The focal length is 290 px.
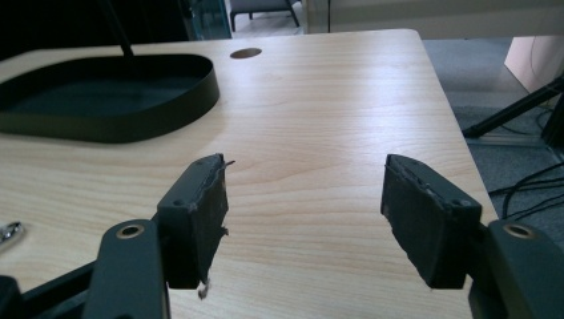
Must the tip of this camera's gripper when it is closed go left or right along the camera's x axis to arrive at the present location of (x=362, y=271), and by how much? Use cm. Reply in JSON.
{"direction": "right", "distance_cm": 3.1}

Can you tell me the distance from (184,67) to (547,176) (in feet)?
4.132

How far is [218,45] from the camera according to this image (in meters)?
0.495

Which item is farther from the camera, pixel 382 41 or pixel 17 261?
pixel 382 41

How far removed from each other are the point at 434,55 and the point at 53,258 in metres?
2.361

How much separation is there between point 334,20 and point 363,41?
111.3 cm

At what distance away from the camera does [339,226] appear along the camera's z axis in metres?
0.164

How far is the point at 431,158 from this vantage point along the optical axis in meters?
0.200

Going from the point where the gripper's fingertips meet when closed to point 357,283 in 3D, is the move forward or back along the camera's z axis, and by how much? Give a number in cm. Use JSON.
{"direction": "forward", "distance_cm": 2.4}

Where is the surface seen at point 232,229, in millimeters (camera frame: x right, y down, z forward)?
(-29, 42, 171)

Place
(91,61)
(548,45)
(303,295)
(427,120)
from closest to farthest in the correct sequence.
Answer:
1. (303,295)
2. (427,120)
3. (91,61)
4. (548,45)

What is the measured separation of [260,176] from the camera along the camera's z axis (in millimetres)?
207

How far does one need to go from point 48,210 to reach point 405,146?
26.2cm

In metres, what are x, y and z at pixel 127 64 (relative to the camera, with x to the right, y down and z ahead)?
(-0.211, -0.129, 0.392)

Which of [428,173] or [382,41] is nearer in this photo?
[428,173]

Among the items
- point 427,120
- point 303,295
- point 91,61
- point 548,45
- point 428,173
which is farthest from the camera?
point 548,45

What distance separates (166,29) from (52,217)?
1475 millimetres

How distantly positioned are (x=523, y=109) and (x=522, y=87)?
0.609 m

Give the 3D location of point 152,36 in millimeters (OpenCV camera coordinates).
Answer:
(-627, -596, 1396)

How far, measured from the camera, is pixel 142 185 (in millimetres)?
214

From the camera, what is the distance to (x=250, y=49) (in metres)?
0.455

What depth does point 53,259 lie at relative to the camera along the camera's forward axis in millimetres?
168

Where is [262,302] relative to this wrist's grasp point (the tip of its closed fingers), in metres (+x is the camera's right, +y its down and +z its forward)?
(-0.018, 0.060, 0.022)

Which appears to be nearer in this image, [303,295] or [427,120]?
[303,295]

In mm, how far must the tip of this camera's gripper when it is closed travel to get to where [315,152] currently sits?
111

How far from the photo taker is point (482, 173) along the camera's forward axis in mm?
1066

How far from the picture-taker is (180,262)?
71 mm
